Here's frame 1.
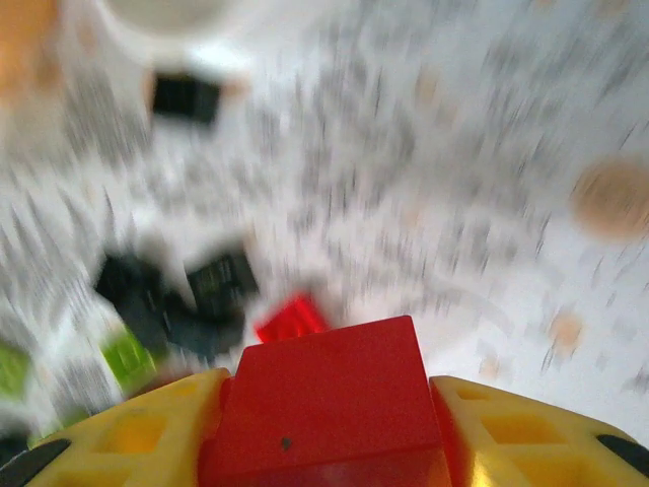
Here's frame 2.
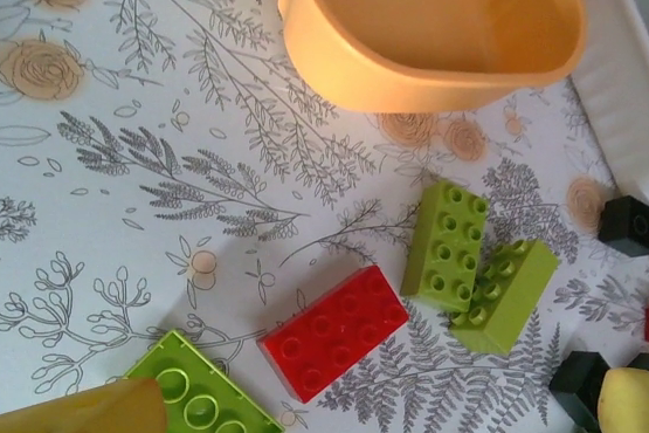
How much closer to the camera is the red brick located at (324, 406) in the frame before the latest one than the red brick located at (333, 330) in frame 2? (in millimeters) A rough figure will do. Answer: 125 millimetres
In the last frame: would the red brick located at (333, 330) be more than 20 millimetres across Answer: Yes
